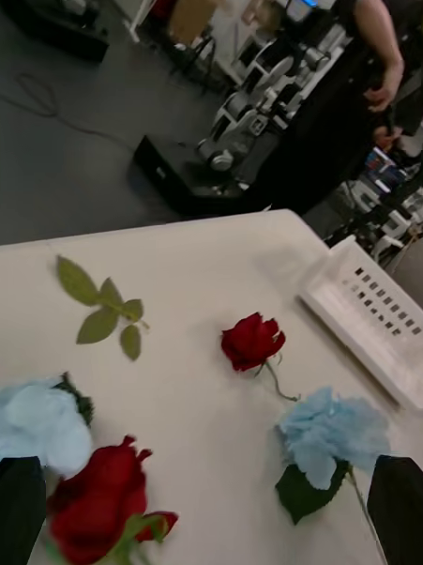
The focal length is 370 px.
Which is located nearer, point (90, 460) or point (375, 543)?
point (90, 460)

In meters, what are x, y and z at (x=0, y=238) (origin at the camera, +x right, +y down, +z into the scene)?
(-0.829, -0.171, 1.432)

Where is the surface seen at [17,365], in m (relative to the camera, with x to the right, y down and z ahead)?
(-0.186, 0.080, 0.348)

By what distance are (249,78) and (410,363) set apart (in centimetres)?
196.9

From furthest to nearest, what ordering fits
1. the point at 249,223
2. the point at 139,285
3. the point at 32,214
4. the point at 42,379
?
the point at 32,214 > the point at 249,223 > the point at 139,285 > the point at 42,379

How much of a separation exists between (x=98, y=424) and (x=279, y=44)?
2.35 m

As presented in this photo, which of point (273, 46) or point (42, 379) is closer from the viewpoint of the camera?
point (42, 379)

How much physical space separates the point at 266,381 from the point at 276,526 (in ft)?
0.64

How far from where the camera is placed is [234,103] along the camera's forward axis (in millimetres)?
2315

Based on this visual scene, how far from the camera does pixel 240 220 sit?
89.7cm

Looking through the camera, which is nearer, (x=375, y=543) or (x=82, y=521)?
(x=82, y=521)

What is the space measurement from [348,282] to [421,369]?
26.9cm

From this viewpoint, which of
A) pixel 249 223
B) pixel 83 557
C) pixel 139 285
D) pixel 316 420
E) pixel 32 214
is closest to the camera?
pixel 83 557

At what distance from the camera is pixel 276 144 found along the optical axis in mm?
1735

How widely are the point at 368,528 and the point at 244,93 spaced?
232.7cm

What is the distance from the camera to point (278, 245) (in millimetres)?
928

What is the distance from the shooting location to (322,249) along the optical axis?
111.2 cm

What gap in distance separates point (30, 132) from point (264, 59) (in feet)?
4.58

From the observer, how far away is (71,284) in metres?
0.45

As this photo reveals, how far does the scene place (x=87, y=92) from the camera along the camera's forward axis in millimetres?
2742

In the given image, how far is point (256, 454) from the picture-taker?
17.55 inches

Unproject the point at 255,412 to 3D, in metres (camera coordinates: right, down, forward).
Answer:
(0.059, 0.175, 0.492)

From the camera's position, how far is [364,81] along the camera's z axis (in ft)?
4.52
